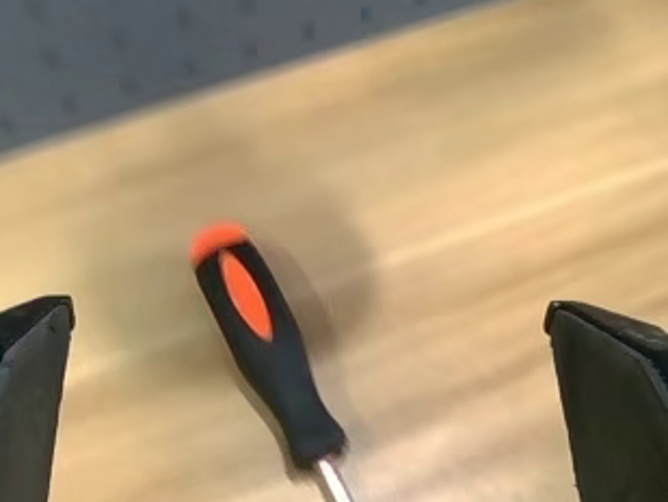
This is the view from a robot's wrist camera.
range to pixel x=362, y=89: 13.4 in
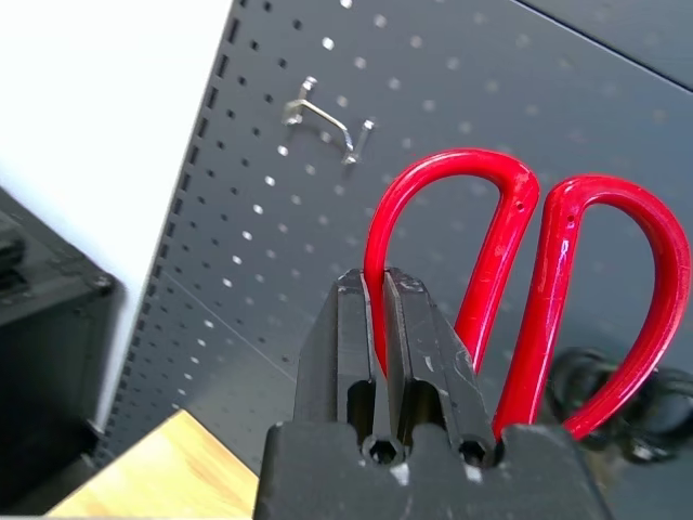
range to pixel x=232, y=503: 14.4 in
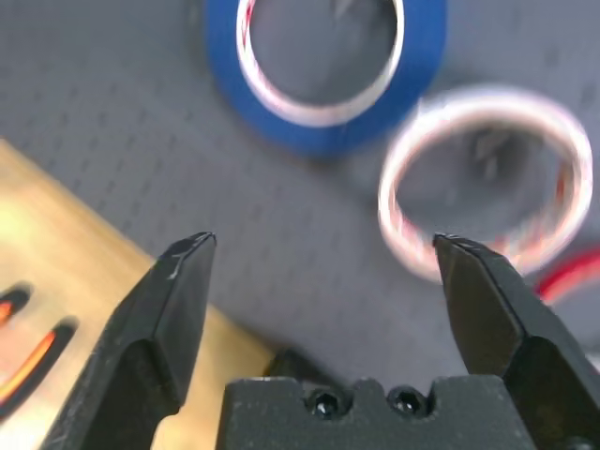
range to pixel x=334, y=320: 11.1 in
